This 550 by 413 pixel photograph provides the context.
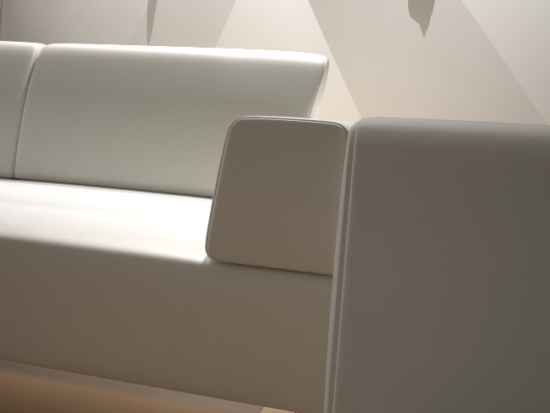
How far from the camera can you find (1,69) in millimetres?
1805

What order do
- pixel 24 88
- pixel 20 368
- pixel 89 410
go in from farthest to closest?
pixel 24 88 → pixel 20 368 → pixel 89 410

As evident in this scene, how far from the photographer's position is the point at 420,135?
0.45 m

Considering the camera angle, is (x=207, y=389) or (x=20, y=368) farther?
(x=20, y=368)

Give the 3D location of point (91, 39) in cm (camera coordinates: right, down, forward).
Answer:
(-79, -71, 309)

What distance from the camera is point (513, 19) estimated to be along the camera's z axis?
6.55 ft

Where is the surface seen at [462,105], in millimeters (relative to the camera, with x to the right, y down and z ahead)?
(520, -284, 2100)

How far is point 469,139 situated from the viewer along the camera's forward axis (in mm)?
448

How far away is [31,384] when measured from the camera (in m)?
1.56

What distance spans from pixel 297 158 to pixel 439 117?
1250 mm

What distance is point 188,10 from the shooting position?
2.73 m

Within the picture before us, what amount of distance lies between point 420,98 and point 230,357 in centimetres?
134

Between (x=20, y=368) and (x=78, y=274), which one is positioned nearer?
(x=78, y=274)

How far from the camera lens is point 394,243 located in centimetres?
45

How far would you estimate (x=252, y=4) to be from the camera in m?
2.54

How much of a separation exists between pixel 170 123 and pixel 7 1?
2.25 meters

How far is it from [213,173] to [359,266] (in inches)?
48.0

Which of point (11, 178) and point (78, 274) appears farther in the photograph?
point (11, 178)

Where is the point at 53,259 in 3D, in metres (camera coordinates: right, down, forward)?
(-0.32, 0.08, 1.09)

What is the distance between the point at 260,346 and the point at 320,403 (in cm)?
11

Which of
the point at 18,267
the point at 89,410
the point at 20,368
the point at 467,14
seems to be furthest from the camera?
the point at 467,14

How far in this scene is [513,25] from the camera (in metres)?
2.00

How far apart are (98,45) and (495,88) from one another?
1.06m
